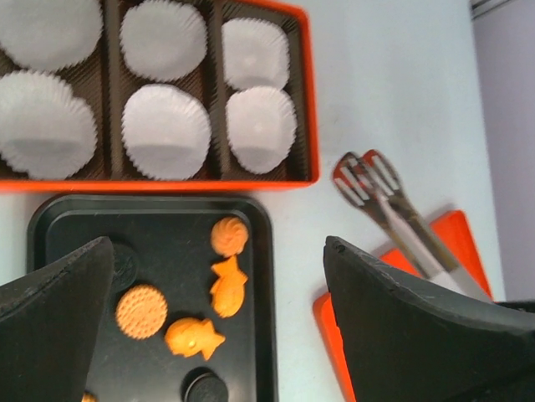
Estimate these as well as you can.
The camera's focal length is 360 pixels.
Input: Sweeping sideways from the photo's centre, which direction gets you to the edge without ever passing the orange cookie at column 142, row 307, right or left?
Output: Right
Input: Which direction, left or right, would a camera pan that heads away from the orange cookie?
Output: Right
